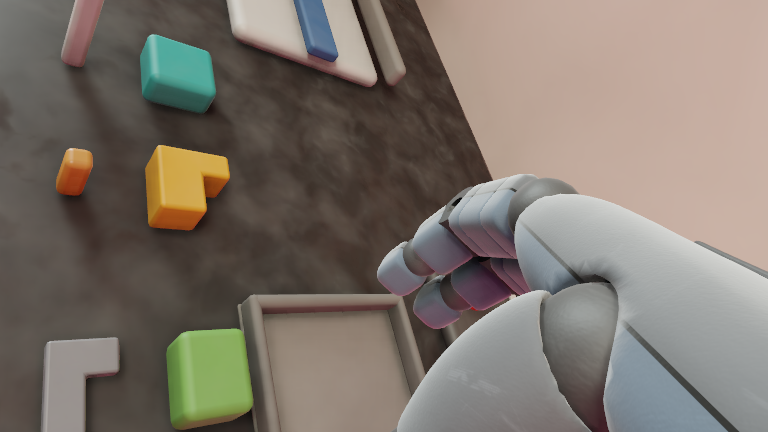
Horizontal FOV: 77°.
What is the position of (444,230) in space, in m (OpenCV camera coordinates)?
(0.020, 0.005, 0.156)

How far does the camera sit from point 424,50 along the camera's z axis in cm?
74.8

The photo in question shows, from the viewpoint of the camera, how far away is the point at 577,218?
0.291ft

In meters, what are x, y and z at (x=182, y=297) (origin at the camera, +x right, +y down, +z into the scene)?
(-0.131, 0.053, 0.312)

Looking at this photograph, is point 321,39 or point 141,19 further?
point 321,39

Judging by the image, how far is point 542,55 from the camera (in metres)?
1.00

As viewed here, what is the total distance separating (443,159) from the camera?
61.3cm

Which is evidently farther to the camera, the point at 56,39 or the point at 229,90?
the point at 229,90

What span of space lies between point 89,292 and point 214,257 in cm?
8.1

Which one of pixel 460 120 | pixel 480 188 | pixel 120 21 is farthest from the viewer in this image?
pixel 460 120

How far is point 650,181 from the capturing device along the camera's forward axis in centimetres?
81.7

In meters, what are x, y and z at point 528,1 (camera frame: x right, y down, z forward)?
(0.312, -0.463, 1.040)

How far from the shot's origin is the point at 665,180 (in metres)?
0.80

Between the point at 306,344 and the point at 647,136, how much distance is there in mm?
736

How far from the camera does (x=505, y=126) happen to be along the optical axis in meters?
1.05

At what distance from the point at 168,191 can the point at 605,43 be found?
0.87 metres

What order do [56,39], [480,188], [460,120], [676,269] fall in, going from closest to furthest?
[676,269], [480,188], [56,39], [460,120]

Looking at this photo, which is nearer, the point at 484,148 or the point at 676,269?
the point at 676,269

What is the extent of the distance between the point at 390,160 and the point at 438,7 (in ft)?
2.84

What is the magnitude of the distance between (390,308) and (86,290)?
0.730 ft

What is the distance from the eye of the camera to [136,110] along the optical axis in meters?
0.36

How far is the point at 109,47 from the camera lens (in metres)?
0.38

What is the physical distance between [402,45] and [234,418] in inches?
22.67
